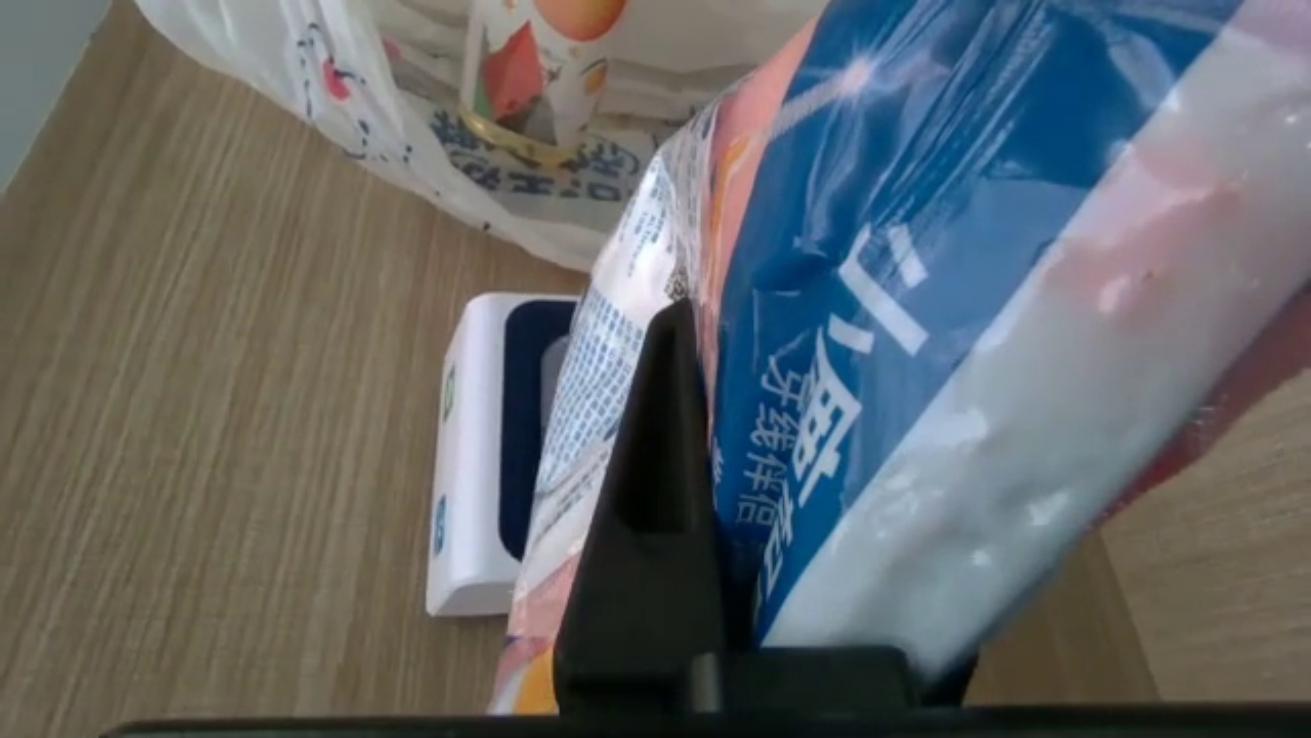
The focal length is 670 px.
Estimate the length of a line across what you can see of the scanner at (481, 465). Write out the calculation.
True span ≈ 10.1 cm
Edges: (448, 615), (519, 295)
Span in the image = √((519 − 448)² + (615 − 295)²) = 328 px
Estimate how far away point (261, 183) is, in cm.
27.2
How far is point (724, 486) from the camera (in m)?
0.075
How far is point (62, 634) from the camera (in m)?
0.185
